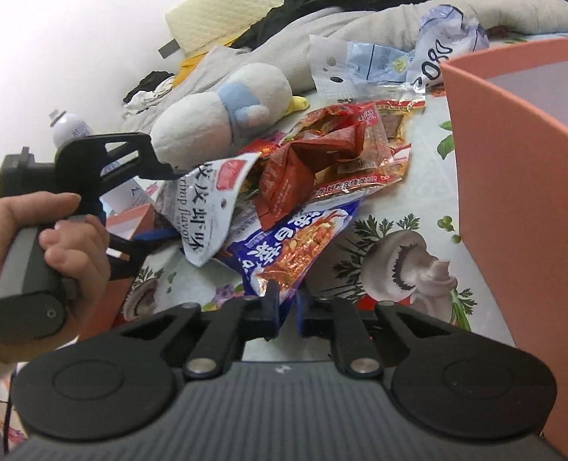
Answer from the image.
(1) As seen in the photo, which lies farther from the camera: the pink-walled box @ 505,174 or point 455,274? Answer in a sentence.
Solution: Between the pink-walled box @ 505,174 and point 455,274, the object deeper in the scene is point 455,274.
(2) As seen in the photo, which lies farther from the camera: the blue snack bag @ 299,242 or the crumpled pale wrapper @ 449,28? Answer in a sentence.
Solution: Between the blue snack bag @ 299,242 and the crumpled pale wrapper @ 449,28, the object deeper in the scene is the crumpled pale wrapper.
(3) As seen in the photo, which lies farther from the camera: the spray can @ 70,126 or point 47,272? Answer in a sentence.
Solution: Between the spray can @ 70,126 and point 47,272, the object deeper in the scene is the spray can @ 70,126.
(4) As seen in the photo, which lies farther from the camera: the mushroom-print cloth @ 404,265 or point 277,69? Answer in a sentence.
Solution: Between the mushroom-print cloth @ 404,265 and point 277,69, the object deeper in the scene is point 277,69.
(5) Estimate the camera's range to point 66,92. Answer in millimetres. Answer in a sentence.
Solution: The z-distance from the camera to point 66,92 is 1085 millimetres.
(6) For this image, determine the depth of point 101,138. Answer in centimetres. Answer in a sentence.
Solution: Point 101,138 is at a depth of 18.3 centimetres.
